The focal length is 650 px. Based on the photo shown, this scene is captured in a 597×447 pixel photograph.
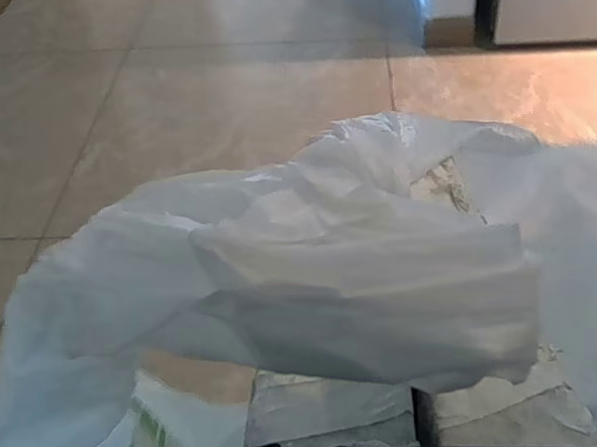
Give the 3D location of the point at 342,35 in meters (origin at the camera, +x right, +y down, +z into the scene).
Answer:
(0.102, -0.444, 1.508)

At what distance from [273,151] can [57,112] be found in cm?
49.6

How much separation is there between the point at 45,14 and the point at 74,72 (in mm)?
339

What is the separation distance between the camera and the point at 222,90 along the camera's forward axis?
1.385m

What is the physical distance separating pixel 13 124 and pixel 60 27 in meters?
0.409

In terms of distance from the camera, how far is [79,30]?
1626 millimetres

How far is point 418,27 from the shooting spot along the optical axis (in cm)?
151.0

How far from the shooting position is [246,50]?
149.5cm

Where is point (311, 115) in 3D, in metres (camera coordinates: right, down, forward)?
(0.024, -0.217, 1.294)

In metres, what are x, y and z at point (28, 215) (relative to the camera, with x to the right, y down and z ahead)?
(-0.471, -0.016, 1.155)

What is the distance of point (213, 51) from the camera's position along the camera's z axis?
1.498 m

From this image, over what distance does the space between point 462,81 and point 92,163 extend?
76.2 centimetres

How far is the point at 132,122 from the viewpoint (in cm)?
132.5

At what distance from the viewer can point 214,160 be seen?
1.207 meters

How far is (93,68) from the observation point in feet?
4.896

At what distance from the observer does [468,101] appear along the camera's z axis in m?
1.288
